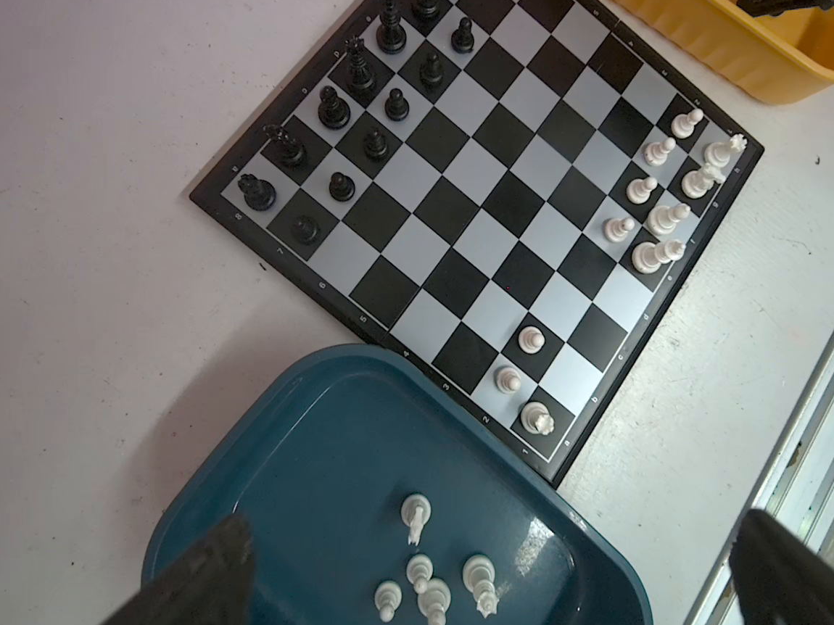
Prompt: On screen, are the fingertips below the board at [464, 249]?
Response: Yes.

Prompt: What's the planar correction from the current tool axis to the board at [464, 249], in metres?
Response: To line the gripper up with the board at [464, 249] in its own frame, it should move 0.012 metres to the left and 0.045 metres down.

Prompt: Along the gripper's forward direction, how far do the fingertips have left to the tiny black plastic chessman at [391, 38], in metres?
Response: 0.284 metres more.

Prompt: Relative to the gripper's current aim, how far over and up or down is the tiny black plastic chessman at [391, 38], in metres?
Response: Shift 0.059 metres to the left and 0.071 metres up.

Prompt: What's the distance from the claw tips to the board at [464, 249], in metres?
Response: The gap is 0.233 metres.

